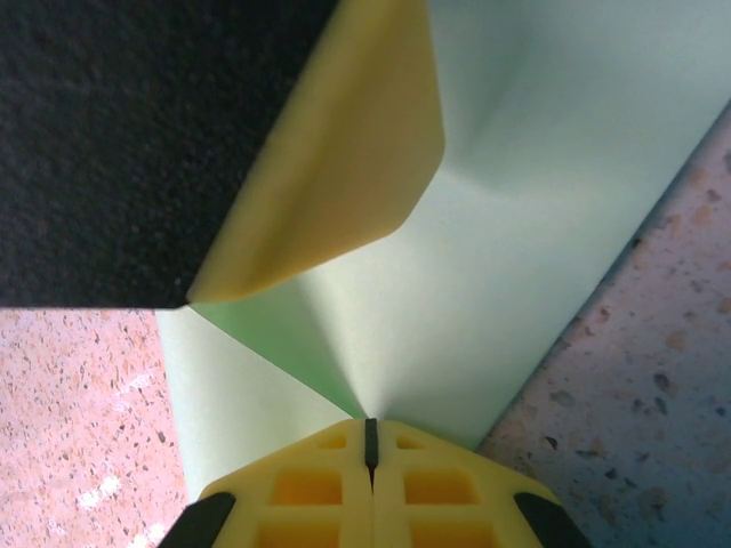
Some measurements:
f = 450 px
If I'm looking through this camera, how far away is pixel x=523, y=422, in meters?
Around 0.080 meters.
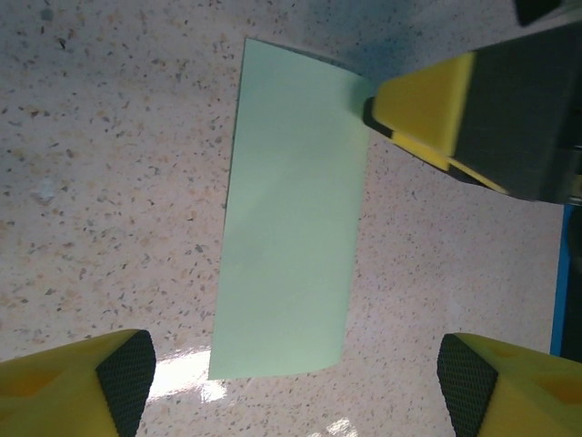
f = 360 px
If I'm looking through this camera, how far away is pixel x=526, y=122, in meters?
Around 0.121 meters.
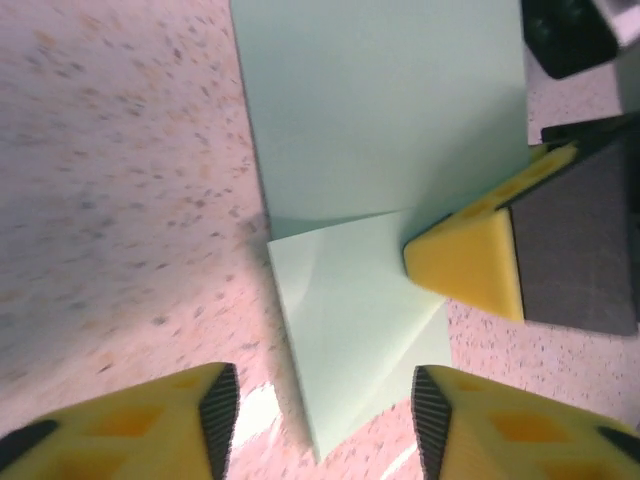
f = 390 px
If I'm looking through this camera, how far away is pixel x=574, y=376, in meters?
Around 0.294 meters.
